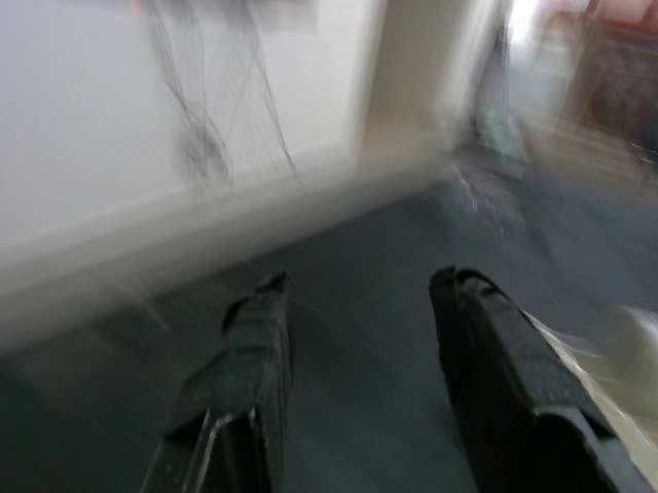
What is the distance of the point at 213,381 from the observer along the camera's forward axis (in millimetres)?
65

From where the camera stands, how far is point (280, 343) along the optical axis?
0.247 feet

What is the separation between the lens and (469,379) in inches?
3.01

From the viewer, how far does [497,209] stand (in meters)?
0.560

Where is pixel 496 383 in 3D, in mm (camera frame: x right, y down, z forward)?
(27, 23, 67)

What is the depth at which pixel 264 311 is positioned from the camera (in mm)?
80

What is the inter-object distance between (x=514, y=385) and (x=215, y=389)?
45mm

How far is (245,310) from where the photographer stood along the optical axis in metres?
0.081

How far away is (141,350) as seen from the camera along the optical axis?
26.5cm

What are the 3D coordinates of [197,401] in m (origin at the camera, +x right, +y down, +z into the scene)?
(-0.019, 0.024, 0.062)

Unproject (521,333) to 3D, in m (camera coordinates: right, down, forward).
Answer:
(0.033, 0.016, 0.072)

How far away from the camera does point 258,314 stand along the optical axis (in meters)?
0.079

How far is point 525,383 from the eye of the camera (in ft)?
0.204
